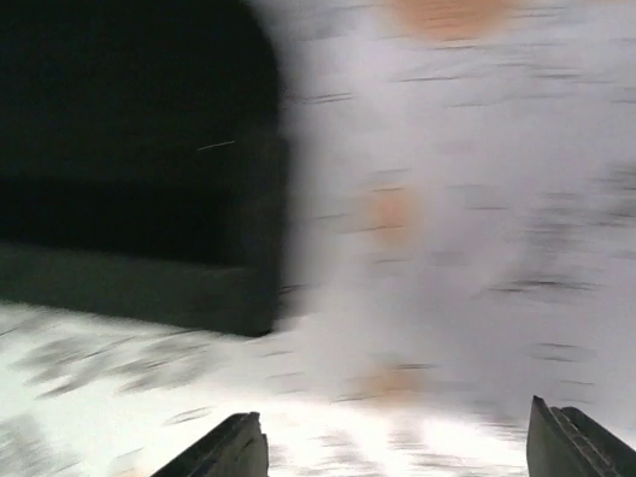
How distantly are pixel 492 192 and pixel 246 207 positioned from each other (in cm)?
6.9

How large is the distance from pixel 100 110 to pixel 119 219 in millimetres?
34

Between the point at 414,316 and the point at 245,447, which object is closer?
the point at 245,447

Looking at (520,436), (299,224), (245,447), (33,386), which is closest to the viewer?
(245,447)

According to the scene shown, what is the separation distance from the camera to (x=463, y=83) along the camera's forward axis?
135 mm

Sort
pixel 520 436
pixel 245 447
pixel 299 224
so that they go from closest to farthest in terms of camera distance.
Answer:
pixel 245 447 < pixel 520 436 < pixel 299 224

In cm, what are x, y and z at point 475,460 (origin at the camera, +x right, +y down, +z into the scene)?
(4.2, 6.0, 13.2)

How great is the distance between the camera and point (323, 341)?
0.147 m

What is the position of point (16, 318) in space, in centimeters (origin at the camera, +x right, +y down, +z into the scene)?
(-9.5, 2.6, 18.0)

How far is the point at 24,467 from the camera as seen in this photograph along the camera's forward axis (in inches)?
7.02

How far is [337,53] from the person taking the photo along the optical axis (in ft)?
0.481

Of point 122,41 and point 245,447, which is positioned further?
point 122,41

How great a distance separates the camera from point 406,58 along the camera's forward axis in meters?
0.140

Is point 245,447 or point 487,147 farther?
point 487,147

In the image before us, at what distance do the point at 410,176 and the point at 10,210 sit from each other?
0.417ft

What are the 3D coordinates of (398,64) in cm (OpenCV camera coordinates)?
(2.2, -4.7, 14.1)

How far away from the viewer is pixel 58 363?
0.175 metres

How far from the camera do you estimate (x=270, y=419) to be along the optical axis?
15.1 cm

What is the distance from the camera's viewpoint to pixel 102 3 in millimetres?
170

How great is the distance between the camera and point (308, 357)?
0.148 m

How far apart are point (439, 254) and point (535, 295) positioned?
0.028m
